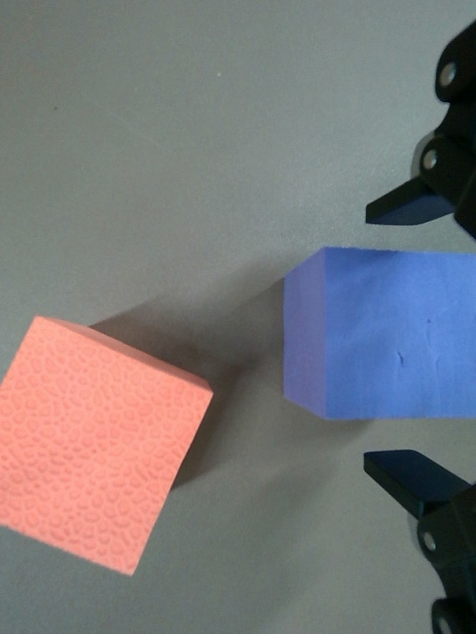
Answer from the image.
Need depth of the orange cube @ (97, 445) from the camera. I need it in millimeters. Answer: 115
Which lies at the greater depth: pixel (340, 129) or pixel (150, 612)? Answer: pixel (340, 129)
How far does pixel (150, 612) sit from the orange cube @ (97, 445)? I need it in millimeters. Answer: 109
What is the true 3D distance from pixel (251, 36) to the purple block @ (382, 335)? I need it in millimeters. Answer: 174
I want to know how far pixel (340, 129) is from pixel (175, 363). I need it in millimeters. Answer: 150
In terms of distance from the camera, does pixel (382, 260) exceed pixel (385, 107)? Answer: no
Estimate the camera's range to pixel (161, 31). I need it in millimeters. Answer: 195
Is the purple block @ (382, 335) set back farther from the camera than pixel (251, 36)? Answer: no
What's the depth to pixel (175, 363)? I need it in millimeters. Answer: 181
